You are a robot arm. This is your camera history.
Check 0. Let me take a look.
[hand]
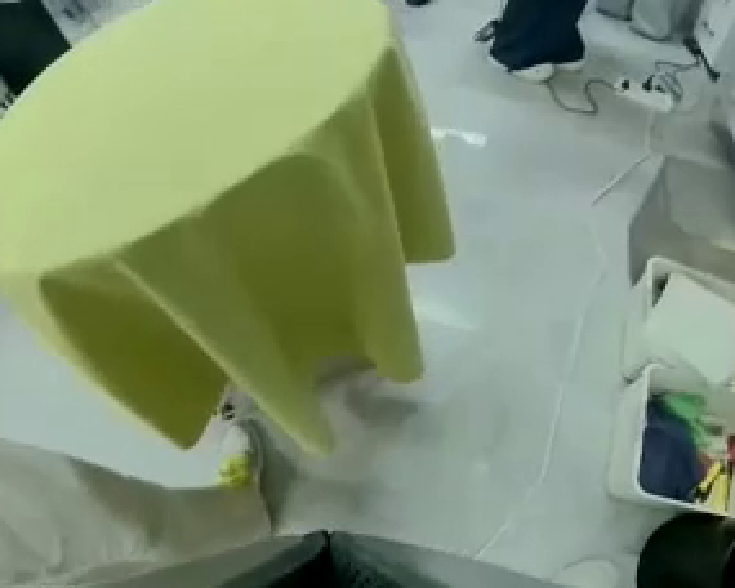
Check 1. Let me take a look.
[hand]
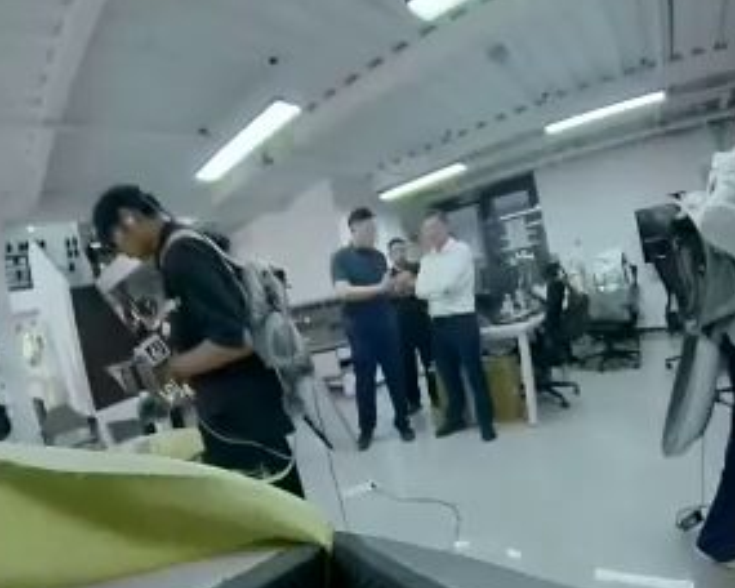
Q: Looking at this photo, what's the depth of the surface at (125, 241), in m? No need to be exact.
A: 1.10 m
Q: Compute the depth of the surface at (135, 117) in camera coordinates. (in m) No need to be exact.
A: 2.61 m
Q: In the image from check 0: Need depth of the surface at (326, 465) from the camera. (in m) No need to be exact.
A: 0.76 m
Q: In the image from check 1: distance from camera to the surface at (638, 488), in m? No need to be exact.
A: 1.59 m
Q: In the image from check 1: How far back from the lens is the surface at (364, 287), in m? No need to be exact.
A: 2.86 m
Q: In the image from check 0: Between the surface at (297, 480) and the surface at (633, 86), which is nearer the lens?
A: The surface at (297, 480)
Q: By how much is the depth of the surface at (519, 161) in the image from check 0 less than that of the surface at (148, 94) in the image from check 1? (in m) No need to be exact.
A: 1.28 m
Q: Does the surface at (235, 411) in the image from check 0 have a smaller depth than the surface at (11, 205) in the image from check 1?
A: Yes
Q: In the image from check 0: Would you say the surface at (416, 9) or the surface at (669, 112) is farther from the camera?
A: The surface at (416, 9)
